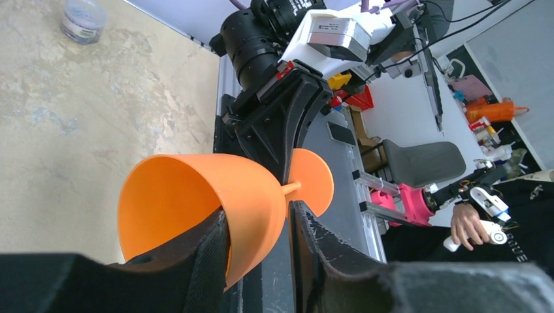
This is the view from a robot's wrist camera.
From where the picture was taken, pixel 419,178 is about 2.31 m away.
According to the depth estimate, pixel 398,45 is 0.47 m from the camera.
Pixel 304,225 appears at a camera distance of 0.11 m.
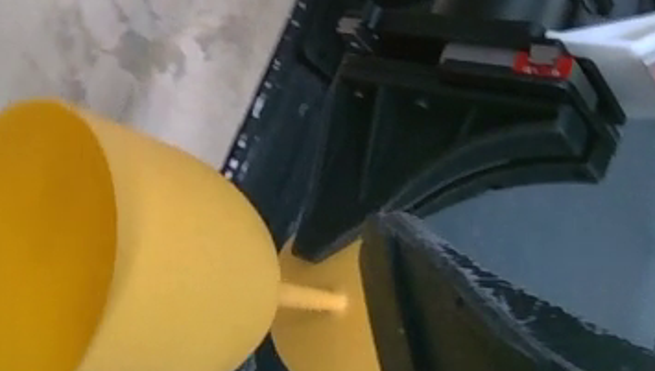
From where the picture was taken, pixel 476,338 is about 0.11 m away.
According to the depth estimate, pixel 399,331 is 0.14 m from the camera.
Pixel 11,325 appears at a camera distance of 0.20 m.
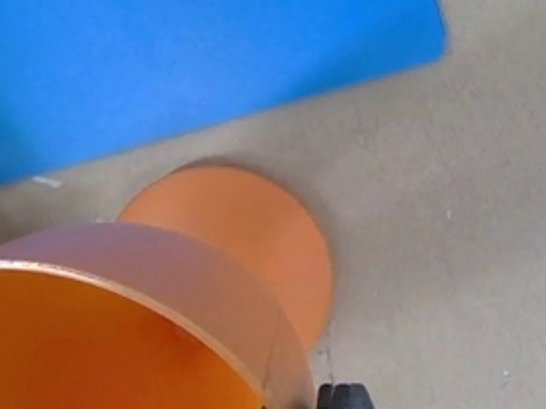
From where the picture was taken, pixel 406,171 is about 0.28 m away.
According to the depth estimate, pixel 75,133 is 0.29 m from the camera.
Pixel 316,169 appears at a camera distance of 0.28 m.
